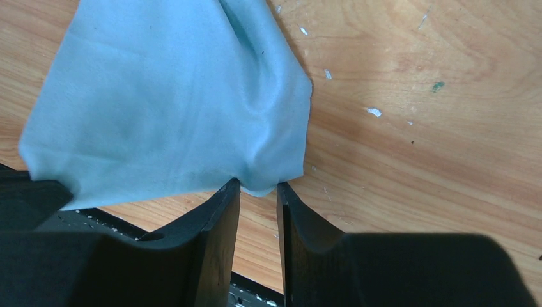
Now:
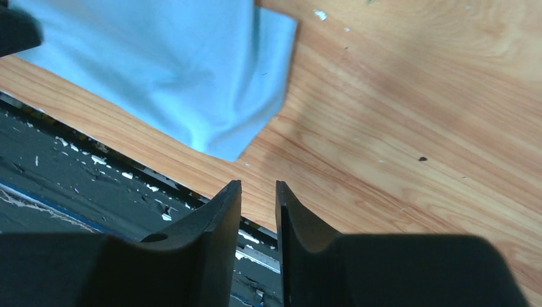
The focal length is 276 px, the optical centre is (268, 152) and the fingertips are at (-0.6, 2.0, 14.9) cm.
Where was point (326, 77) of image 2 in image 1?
[392, 174]
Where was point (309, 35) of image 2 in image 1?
[364, 134]
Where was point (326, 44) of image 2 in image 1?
[386, 141]
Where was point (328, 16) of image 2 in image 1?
[383, 112]
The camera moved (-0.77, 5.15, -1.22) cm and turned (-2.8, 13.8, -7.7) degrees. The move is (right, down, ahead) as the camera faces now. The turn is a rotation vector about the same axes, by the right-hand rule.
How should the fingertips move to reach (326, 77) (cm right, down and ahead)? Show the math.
Same point in image 1: (392, 174)
Lens distortion: small
With the camera's turn undone = (392, 174) rotated by (2.8, -13.8, 7.7) degrees = (316, 170)
Parallax in y = 170 − 77 = 93 px
Pixels from centre = 170 − 152 = 18 px
Depth = (focal length × move down − pixels from centre × move ahead) ÷ parallax = (276 × 5.15 − 18 × (-1.22)) ÷ 93 = (1421.4 − (-21.96)) ÷ 93 = 1443.36 ÷ 93 = 15.5 cm
Right of the camera = (x − centre x) × depth ÷ focal length = (326 − 268) × 15.5 ÷ 276 = 3.3 cm
Down from the camera = (y − centre y) × depth ÷ focal length = (77 − 152) × 15.5 ÷ 276 = -4.2 cm
Offset = (right, down, depth) − fingertips = (3.3, -4.2, 15.5) − (-0.6, 2.0, 14.9) = (3.9, -6.2, 0.6) cm
Between the fingers? no
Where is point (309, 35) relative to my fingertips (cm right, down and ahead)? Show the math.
Same point in image 1: (364, 134)
Lens distortion: small
With the camera's turn undone = (364, 134) rotated by (2.8, -13.8, 7.7) degrees = (297, 130)
Parallax in y = 130 − 35 = 95 px
Pixels from centre = 130 − 152 = -22 px
Depth = (focal length × move down − pixels from centre × move ahead) ÷ parallax = (276 × 5.15 − (-22) × (-1.22)) ÷ 95 = (1421.4 − 26.84) ÷ 95 = 1394.56 ÷ 95 = 14.7 cm
Right of the camera = (x − centre x) × depth ÷ focal length = (309 − 268) × 14.7 ÷ 276 = 2.2 cm
Down from the camera = (y − centre y) × depth ÷ focal length = (35 − 152) × 14.7 ÷ 276 = -6.2 cm
Offset = (right, down, depth) − fingertips = (2.2, -6.2, 14.7) − (-0.6, 2.0, 14.9) = (2.8, -8.2, -0.2) cm
Between the fingers? no
